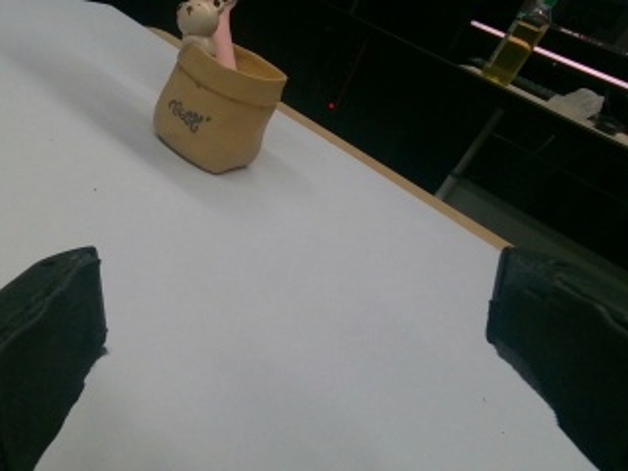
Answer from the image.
Operator: Is the small tan cup over 20cm wide?
Robot: No.
Operator: Imagine someone sliding the yellowish bottle over to the small tan cup. Right or left, in the image?
Robot: left
Operator: Taking the handle as the fixed target, in which direction, right or left, must the yellowish bottle travel within the frame?
Robot: left
Operator: in the photo, does the handle have to go down or up to get to the small tan cup?
Robot: down
Operator: Toward the handle: does the yellowish bottle go closer to the camera or farther from the camera?
Robot: closer
Operator: Would you say the small tan cup is closer to the viewer than the yellowish bottle, or farther from the viewer?
Robot: closer
